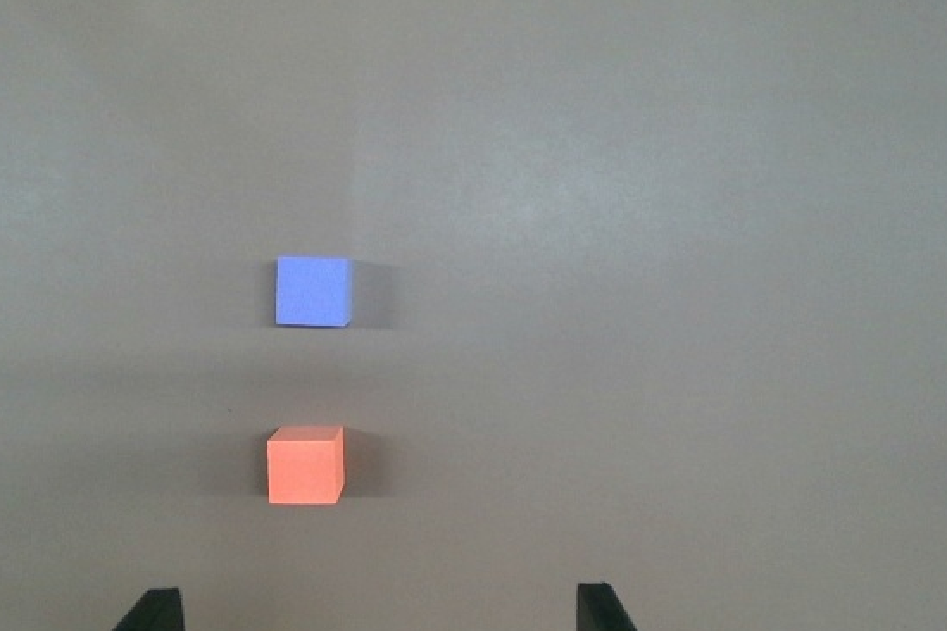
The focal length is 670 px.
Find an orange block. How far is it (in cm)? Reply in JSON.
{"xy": [304, 454], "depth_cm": 60.7}
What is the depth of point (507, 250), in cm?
64.2
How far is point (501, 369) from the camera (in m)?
0.658
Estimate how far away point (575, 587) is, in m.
0.686
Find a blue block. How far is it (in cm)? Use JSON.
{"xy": [311, 283], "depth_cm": 58.7}
